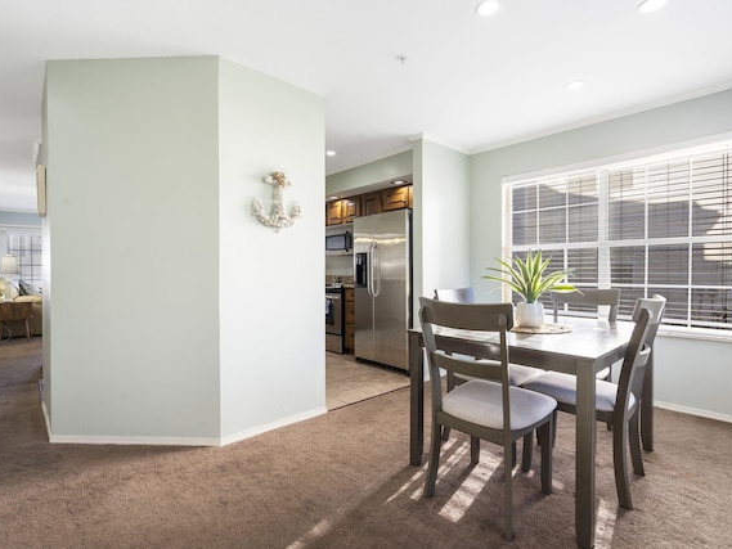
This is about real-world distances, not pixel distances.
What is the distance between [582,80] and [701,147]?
1138 mm

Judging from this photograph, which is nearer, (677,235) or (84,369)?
(84,369)

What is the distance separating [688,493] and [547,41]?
260 cm

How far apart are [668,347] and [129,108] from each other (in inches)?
174

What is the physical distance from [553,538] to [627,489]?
472 mm

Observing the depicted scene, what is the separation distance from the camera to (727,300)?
10.2 ft

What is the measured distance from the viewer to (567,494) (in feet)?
6.66

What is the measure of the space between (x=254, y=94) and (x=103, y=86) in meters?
0.94

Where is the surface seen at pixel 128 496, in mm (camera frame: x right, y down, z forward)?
(-1194, 1115, 1973)

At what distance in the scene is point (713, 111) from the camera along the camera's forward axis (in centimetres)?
309

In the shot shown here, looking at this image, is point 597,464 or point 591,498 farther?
point 597,464

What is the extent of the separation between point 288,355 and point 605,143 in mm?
3307

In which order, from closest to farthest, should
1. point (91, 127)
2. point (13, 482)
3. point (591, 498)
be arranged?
1. point (591, 498)
2. point (13, 482)
3. point (91, 127)

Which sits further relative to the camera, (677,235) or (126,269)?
(677,235)

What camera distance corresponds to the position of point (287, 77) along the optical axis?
2865 mm

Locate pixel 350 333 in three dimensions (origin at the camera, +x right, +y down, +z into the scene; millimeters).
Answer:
(-212, 795, 5368)

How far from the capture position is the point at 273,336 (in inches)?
113

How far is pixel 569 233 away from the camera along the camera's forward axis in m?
3.96

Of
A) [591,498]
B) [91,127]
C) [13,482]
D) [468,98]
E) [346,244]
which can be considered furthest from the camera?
[346,244]

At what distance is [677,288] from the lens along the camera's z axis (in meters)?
3.34

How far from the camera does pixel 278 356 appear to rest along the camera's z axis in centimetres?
291

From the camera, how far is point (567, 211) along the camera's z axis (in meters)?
3.97

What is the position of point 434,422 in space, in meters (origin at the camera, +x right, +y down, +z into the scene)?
(0.34, 0.74, 1.99)
